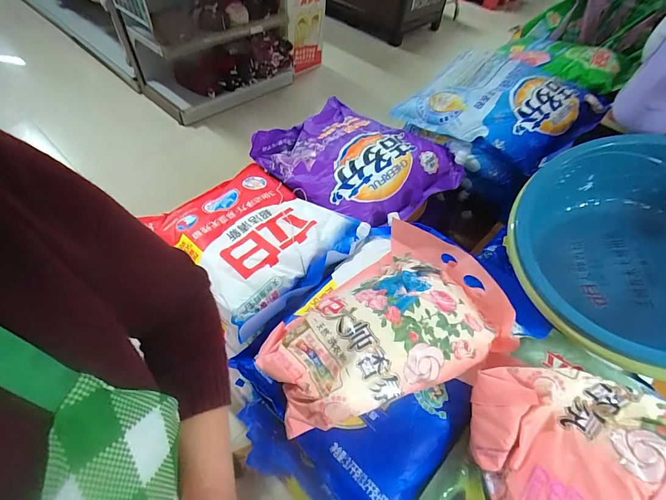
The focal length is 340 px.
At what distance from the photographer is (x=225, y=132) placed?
2.092 metres

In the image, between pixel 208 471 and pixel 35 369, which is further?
pixel 208 471

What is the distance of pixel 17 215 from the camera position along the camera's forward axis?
161 mm

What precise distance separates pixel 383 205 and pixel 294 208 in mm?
205

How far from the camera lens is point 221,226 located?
720mm

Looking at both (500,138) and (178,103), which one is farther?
(178,103)

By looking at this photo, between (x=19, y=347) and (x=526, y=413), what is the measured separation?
1.545 feet

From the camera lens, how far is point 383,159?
813 millimetres

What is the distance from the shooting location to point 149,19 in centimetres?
163.1

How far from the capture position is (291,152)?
0.904m

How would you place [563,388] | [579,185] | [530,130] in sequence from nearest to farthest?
1. [563,388]
2. [579,185]
3. [530,130]

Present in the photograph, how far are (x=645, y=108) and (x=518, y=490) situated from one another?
24.93 inches

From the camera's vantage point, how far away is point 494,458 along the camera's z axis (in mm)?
423

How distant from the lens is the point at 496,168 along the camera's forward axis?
809mm

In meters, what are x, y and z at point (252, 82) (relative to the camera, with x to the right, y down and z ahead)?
(-0.540, -1.122, 2.276)

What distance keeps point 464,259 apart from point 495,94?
50.0 cm

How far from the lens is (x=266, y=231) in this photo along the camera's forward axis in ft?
2.356

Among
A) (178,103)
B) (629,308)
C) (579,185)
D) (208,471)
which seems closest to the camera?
(208,471)

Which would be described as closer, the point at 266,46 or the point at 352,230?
the point at 352,230

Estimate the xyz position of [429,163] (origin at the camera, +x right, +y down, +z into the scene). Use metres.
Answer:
(0.236, -0.212, 0.833)

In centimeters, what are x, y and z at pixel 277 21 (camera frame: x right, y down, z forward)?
(-33.7, -138.3, 205.9)

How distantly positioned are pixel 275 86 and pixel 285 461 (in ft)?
7.531

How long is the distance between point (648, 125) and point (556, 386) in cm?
50.8
